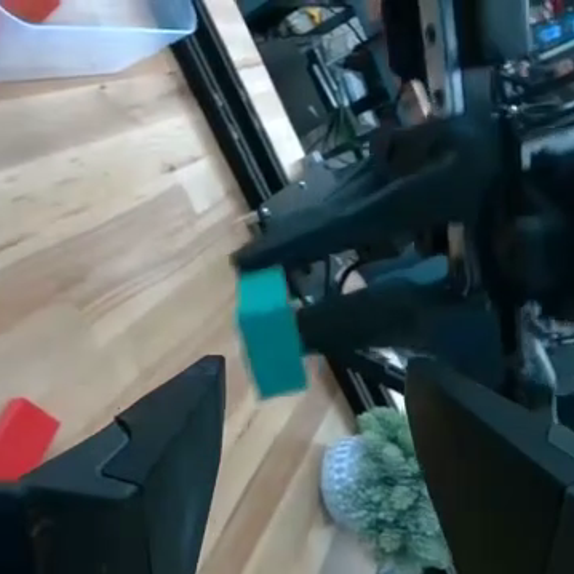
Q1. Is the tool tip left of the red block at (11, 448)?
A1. no

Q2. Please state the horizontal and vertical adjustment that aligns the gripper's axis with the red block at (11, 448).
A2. Shift 15.7 cm to the left and 12.2 cm down.

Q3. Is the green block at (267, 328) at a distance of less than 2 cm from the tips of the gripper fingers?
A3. no

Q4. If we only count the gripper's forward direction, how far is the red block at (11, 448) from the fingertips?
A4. 14.0 cm ahead.

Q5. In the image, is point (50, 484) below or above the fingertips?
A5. Point (50, 484) appears below the fingertips in the image.

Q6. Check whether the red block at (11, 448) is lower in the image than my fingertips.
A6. Yes.

